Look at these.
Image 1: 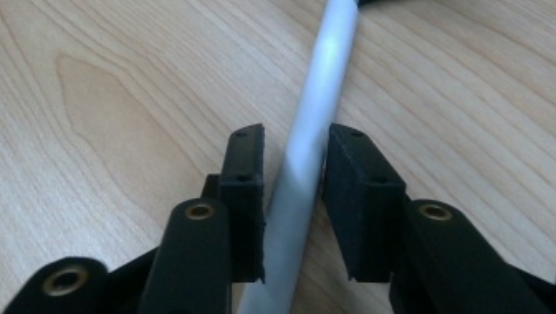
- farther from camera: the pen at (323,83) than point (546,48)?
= No.
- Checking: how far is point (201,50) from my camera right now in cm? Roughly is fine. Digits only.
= 13
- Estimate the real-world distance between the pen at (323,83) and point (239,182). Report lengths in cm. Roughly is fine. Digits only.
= 5
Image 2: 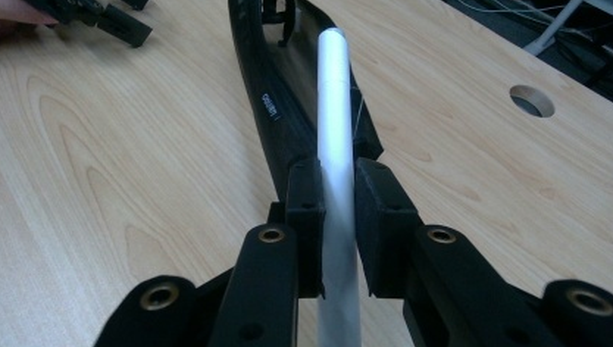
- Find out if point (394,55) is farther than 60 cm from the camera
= No.
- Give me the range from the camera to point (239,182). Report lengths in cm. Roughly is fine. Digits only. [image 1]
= 7
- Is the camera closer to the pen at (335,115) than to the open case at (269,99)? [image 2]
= Yes.
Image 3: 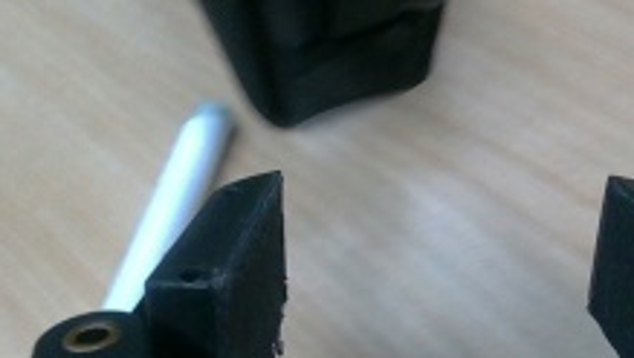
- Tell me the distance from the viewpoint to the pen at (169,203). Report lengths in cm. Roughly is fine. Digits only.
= 17
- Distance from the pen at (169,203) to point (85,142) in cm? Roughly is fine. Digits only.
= 4
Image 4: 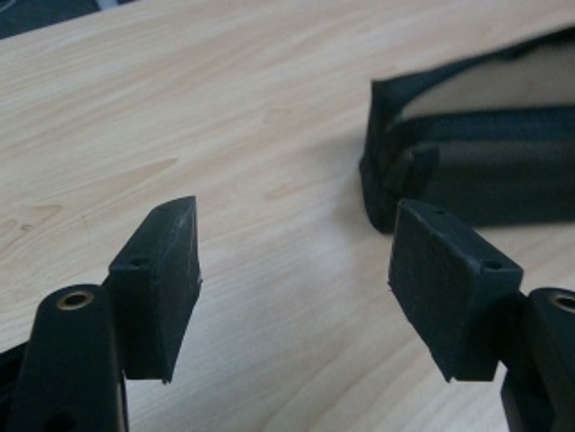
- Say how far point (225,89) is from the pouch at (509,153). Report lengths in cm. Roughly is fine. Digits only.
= 19
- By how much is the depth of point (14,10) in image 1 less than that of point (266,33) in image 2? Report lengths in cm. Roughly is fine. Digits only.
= 21
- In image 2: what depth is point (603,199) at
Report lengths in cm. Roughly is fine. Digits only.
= 28
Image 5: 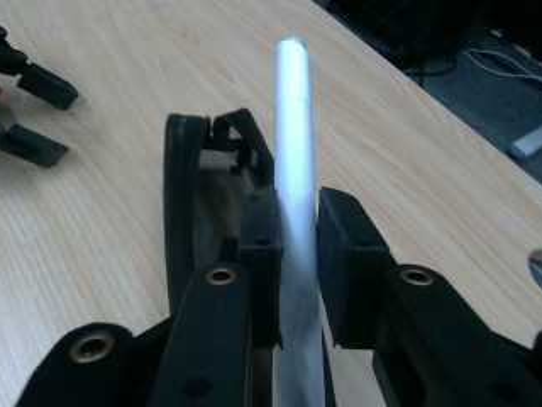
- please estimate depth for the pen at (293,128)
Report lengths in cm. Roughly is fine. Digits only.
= 13
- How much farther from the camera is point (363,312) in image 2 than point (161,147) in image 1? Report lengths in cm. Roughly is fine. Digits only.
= 9
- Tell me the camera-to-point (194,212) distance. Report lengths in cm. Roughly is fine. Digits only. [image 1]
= 7
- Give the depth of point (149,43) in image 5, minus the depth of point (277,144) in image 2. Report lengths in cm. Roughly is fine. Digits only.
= 19
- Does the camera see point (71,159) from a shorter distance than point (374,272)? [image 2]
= No.
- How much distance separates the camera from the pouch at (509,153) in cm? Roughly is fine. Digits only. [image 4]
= 16
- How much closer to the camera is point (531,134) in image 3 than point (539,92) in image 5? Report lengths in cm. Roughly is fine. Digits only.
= 146
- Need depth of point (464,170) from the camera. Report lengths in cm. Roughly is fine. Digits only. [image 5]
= 36
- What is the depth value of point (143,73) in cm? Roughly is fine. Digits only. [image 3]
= 21
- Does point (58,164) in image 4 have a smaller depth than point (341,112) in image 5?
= Yes.
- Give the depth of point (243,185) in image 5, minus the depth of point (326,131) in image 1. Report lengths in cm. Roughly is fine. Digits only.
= 20
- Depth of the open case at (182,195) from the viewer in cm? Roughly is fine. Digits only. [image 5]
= 21
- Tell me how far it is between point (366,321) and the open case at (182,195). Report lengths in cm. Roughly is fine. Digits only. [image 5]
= 15
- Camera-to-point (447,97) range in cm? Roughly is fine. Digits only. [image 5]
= 149
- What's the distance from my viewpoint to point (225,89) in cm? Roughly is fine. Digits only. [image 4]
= 28
